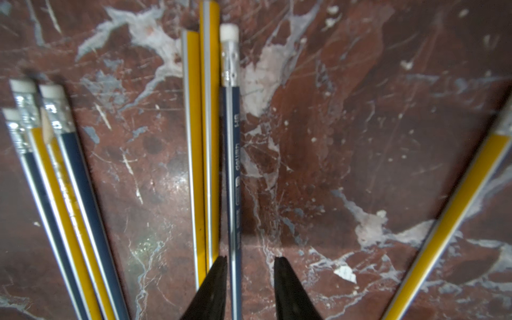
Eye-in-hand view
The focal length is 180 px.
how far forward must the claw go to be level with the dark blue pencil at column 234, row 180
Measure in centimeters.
1.0
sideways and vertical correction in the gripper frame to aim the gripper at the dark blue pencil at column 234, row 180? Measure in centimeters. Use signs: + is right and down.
-0.8, -4.2
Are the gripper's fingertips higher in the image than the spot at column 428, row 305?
yes
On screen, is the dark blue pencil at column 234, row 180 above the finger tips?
yes
